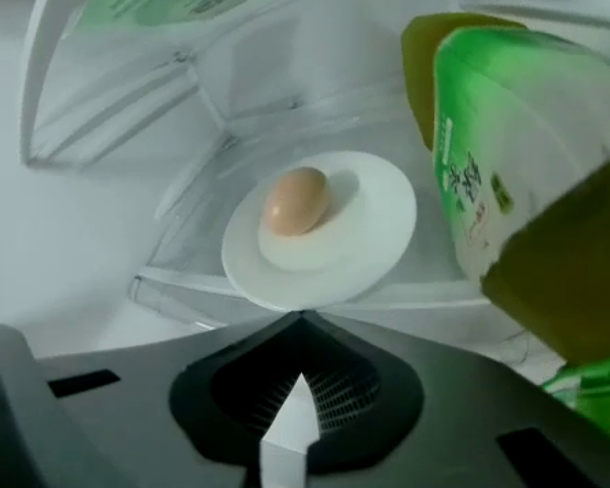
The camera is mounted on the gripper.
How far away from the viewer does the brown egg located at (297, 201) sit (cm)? Approximately 13.5 cm
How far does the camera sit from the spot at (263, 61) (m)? Approximately 0.225 m
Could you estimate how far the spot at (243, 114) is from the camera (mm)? Approximately 303 mm
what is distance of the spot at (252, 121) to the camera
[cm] Approximately 31.0 cm
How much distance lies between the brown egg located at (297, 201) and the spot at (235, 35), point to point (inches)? Approximately 11.0 in
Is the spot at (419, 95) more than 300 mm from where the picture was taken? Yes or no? No
